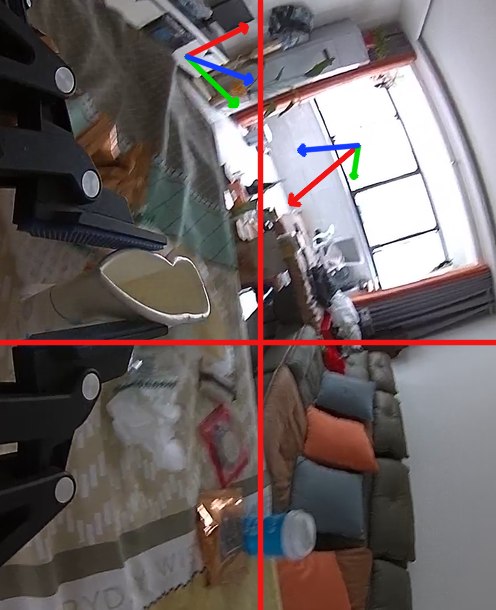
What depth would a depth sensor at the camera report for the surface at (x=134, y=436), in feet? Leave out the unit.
0.8
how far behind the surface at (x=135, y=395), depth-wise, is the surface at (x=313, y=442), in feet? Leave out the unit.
4.6
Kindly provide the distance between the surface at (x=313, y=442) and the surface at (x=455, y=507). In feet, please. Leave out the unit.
2.9
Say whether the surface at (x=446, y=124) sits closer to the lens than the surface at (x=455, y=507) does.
No.
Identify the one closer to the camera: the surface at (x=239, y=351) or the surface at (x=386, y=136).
surface at (x=239, y=351)
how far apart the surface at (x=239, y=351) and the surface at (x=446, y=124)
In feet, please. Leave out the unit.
12.4
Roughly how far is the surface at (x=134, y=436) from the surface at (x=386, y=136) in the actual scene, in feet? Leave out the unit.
17.0
